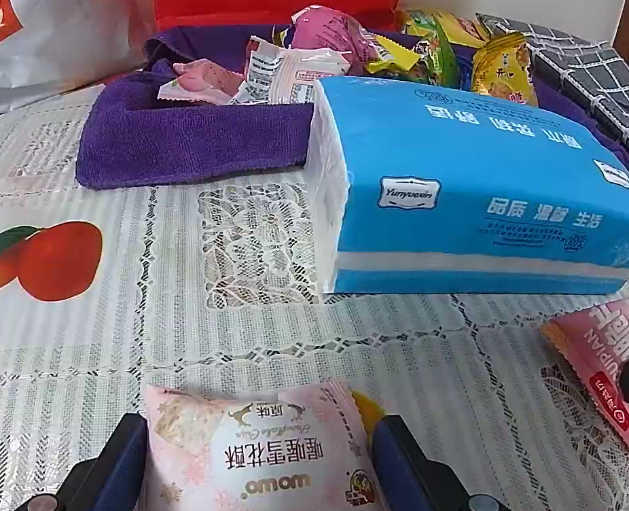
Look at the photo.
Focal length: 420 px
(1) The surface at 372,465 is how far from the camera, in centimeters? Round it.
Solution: The camera is 10 cm from the surface at 372,465.
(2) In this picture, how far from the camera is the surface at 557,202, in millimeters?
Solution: 130 mm or so.
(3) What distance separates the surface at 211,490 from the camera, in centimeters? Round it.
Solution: Looks like 8 cm.
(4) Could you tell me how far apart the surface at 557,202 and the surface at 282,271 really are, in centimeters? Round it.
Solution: I get 11 cm.
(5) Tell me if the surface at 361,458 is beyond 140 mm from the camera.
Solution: No
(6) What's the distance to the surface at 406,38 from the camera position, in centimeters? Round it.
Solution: 36 cm.
